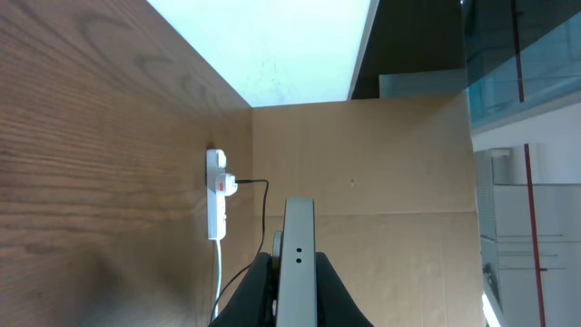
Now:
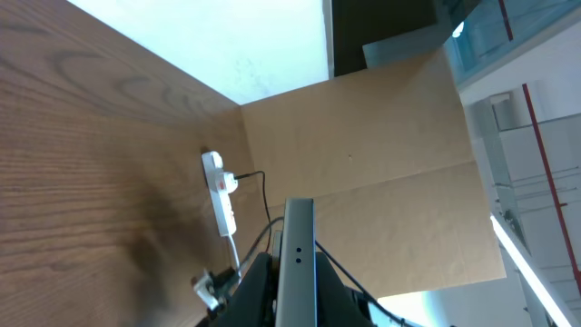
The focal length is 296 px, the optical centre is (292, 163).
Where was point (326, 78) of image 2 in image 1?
[344, 99]
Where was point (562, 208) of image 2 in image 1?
[541, 272]
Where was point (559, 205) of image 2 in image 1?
[539, 269]
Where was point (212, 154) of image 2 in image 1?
[218, 152]
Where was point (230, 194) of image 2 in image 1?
[226, 197]
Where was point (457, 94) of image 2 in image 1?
[471, 141]
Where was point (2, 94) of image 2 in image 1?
[17, 43]
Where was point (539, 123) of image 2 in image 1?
[534, 184]
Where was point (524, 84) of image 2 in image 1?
[526, 144]
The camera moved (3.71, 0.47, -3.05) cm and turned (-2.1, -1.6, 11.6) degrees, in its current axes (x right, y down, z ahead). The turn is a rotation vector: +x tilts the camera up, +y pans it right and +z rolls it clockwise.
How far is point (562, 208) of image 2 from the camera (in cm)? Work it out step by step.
Same point in image 1: (541, 272)
Lens distortion: small
Corrected for the turn = (541, 272) rotated by (2.1, 1.6, -11.6) degrees = (569, 209)
Shift in x = 569 - 562 = 7 px, too small to triangulate
Depth ≈ 260.5 cm
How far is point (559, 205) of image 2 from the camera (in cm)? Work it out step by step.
Same point in image 1: (539, 269)
Lens distortion: small
Corrected for the turn = (539, 269) rotated by (2.1, 1.6, -11.6) degrees = (567, 206)
Shift in x = 567 - 559 = 8 px, too small to triangulate
Depth ≈ 260.7 cm
